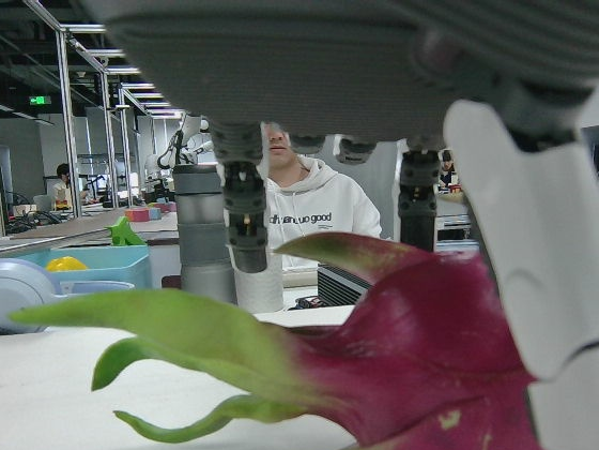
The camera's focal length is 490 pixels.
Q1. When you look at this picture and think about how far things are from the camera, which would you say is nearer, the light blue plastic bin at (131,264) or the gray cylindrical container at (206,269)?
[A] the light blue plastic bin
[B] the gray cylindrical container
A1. B

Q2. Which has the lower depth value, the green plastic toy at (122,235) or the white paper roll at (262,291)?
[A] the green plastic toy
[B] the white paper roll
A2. B

